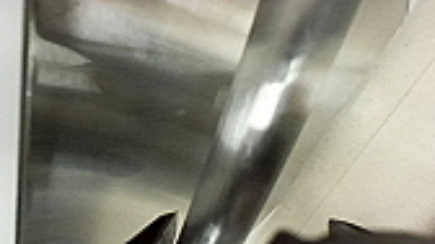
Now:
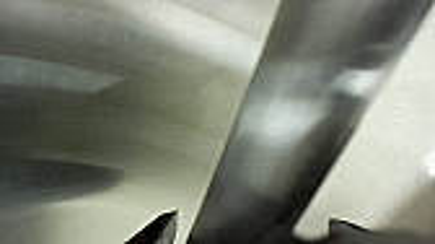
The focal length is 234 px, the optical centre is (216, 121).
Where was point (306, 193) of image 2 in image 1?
on the gripper
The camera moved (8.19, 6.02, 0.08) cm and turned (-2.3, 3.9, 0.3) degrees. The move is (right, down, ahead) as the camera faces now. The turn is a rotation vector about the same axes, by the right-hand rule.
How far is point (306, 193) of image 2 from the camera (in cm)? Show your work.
Same point in image 1: it moves with the camera, so can't triangulate
Estimated depth: about 11.6 cm
